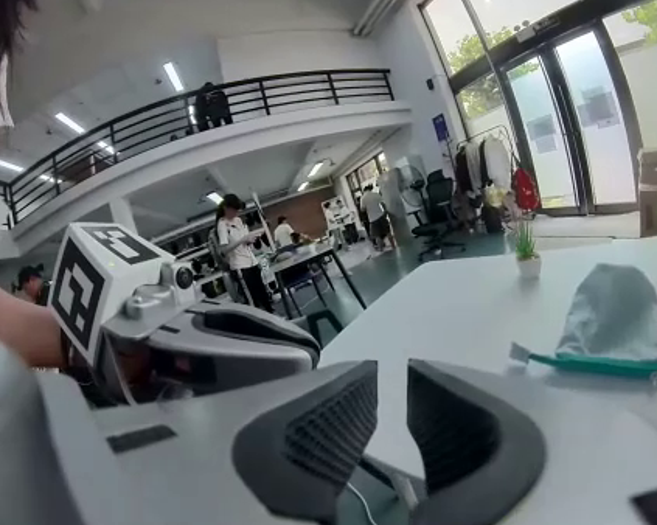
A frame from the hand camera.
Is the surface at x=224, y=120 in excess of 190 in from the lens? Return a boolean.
False
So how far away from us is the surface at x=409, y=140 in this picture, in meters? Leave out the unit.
4.088
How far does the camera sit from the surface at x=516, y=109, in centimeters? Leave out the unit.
220.1
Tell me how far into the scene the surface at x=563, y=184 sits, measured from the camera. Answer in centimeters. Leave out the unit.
201.9
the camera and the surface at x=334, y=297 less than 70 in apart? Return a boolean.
False
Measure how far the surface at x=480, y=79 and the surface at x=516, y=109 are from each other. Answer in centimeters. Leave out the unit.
79.2
